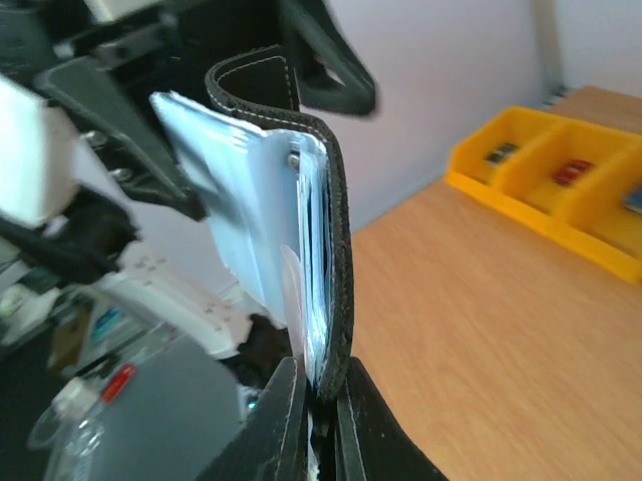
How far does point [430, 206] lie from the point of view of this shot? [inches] Relative to the camera, point [430, 206] sits at a depth of 30.2 in.
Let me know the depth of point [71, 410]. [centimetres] The distance between the lens and point [71, 410] is 80.0 cm.
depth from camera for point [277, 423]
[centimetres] The z-distance from the camera to point [277, 423] is 6.1 cm.
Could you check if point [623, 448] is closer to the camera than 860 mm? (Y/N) Y.
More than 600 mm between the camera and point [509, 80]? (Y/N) Y.
